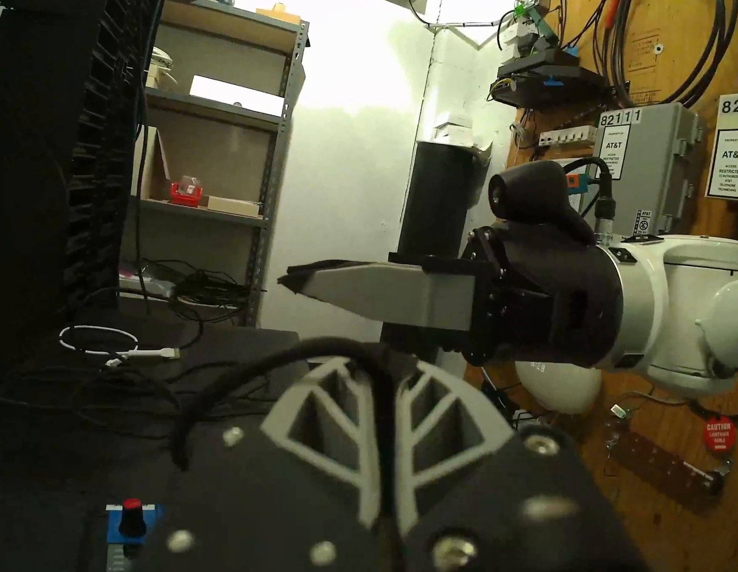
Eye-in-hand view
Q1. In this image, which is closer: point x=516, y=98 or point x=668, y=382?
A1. point x=668, y=382

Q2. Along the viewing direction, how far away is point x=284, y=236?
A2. ~184.2 cm

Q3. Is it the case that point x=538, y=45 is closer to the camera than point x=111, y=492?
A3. no

